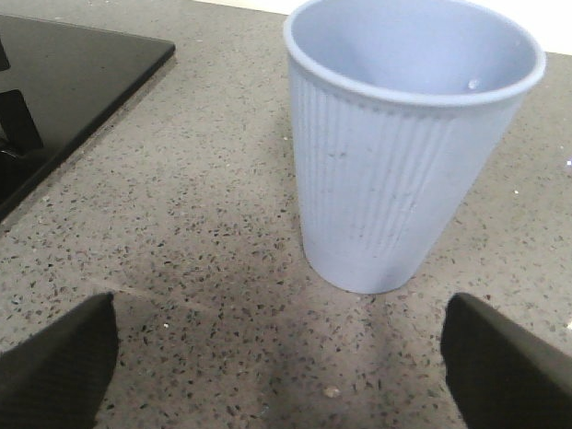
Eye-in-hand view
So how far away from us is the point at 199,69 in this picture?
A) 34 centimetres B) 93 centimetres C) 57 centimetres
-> A
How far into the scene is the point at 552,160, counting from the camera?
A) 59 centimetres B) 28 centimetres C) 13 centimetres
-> B
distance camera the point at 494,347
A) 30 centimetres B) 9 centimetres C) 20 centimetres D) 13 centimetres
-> B
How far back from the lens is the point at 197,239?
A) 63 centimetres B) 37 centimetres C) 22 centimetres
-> C
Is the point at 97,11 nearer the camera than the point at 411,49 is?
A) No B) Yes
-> A
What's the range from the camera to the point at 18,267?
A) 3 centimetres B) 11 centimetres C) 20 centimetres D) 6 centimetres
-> C
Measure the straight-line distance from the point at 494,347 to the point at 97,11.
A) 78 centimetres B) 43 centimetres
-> B
